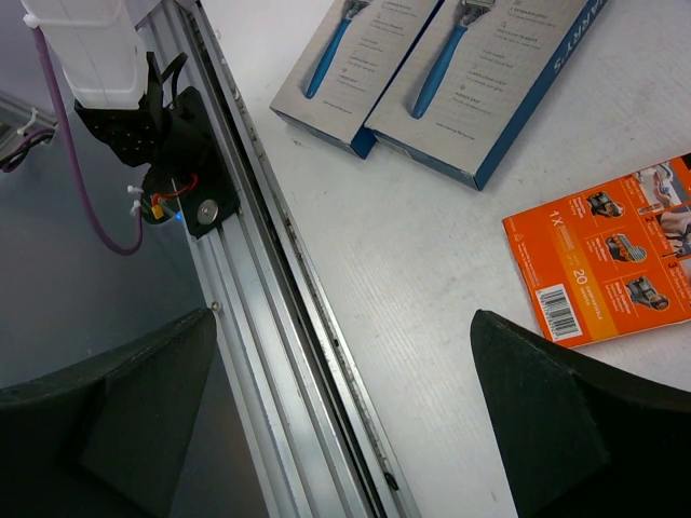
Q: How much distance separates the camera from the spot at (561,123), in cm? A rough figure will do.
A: 33 centimetres
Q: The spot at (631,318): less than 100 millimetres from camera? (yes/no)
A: no
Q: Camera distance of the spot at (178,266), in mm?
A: 479 millimetres
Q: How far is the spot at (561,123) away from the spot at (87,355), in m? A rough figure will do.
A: 0.56 metres
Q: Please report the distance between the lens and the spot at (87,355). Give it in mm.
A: 515 millimetres
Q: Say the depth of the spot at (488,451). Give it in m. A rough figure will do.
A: 0.30 metres
